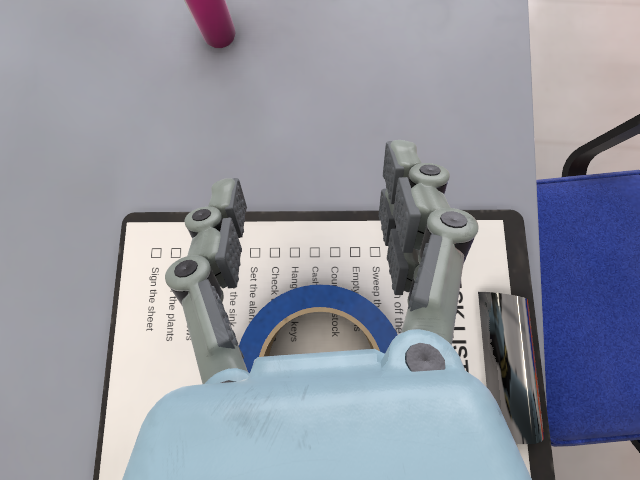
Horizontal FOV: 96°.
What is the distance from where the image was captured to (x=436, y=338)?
6.1cm

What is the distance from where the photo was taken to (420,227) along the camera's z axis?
0.325ft

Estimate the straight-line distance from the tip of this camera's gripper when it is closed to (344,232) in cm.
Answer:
8.6

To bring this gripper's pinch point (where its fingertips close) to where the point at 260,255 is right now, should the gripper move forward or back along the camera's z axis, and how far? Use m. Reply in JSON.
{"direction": "forward", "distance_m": 0.079}

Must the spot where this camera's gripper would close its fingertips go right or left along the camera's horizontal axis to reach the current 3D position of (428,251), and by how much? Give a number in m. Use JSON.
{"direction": "right", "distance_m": 0.034}

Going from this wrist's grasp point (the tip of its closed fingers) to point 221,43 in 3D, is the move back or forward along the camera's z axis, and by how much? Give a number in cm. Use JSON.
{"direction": "forward", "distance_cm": 10.9}

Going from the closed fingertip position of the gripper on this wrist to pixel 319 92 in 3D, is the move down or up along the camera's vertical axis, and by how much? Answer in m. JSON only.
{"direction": "up", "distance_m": 0.106}

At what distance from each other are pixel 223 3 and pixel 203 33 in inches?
1.20

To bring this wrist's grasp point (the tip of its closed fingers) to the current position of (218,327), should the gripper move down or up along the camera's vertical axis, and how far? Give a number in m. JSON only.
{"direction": "down", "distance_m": 0.048}

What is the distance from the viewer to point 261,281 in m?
0.220

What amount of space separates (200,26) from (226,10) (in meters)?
0.025

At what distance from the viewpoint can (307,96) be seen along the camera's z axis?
25.0 centimetres

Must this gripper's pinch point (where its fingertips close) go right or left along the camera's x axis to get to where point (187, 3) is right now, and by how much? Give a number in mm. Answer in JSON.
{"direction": "left", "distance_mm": 99}

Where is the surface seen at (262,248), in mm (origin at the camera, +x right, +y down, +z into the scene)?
(-45, 7, 224)

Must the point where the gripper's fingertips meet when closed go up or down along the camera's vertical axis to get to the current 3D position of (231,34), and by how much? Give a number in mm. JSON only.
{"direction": "up", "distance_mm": 158}

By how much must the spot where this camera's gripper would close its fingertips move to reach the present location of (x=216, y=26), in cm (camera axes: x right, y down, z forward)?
(-8.2, -15.4, 9.4)

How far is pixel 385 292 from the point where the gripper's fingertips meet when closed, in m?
0.110

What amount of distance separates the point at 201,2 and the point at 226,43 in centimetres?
4.0

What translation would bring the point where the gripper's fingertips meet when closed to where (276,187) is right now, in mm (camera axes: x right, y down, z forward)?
(-32, -21, 93)

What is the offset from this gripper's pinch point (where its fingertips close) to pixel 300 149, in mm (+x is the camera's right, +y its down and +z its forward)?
(-13, -54, 98)
